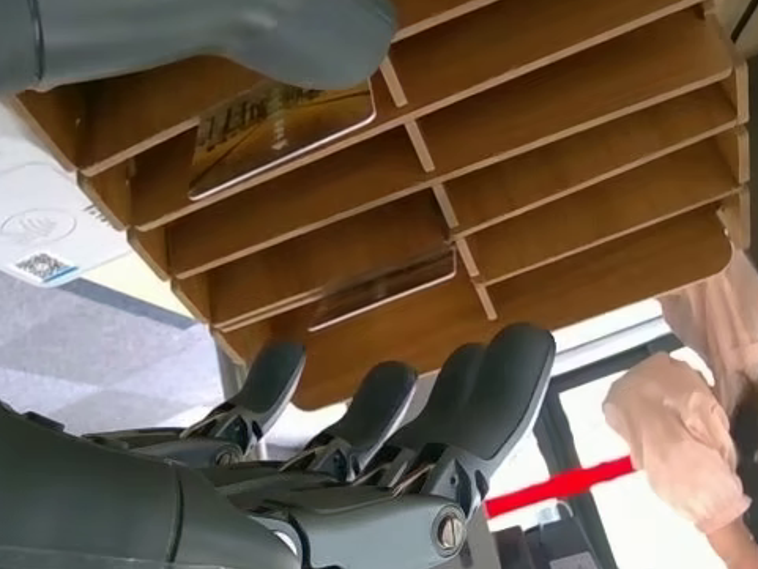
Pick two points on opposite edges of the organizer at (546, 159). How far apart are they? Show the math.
Real size: about 20.1 cm
Edge pixels: (131, 239), (728, 42)
Size in pixels = sqrt((728 - 131)^2 + (239 - 42)^2) = 629 px
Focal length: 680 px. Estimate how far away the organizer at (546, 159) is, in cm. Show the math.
Distance = focal length * real size / size in pixels = 680 * 20.1 / 629 = 21.7 cm
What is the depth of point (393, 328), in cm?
29.1
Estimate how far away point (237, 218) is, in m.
0.238
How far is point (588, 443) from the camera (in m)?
3.399
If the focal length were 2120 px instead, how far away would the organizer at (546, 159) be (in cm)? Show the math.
Distance = focal length * real size / size in pixels = 2120 * 20.1 / 629 = 67.7 cm
